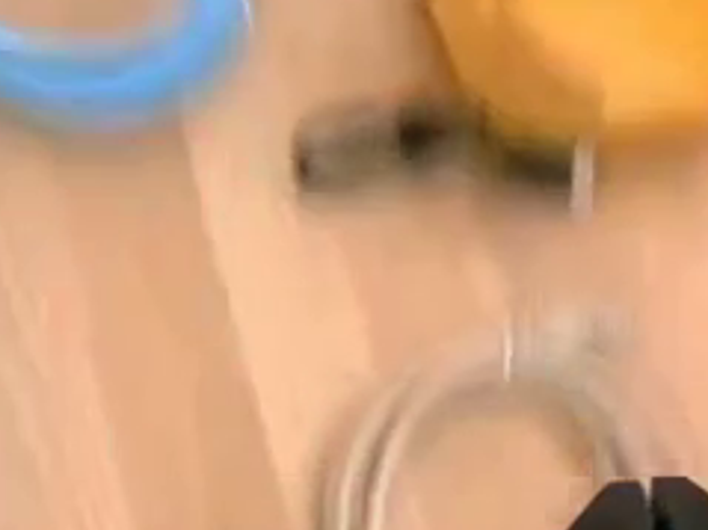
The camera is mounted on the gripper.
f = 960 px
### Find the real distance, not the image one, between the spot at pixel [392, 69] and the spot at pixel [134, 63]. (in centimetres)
10.6 cm.

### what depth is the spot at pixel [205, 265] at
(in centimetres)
35.8 cm.

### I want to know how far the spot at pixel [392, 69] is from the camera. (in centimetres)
41.9 cm.

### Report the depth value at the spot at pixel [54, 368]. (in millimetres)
328 mm.

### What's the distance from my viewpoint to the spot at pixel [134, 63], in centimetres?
36.9 cm.

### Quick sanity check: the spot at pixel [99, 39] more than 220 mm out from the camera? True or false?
True.

